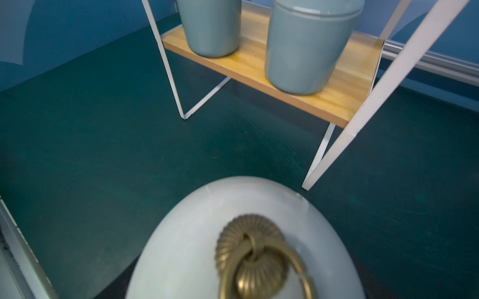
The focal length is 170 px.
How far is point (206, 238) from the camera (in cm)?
6.1
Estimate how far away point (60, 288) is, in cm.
22.1
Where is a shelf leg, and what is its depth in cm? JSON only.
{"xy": [419, 48], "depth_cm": 10.5}
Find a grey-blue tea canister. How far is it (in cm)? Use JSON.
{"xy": [311, 26], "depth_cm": 13.7}
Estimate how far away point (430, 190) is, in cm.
30.3
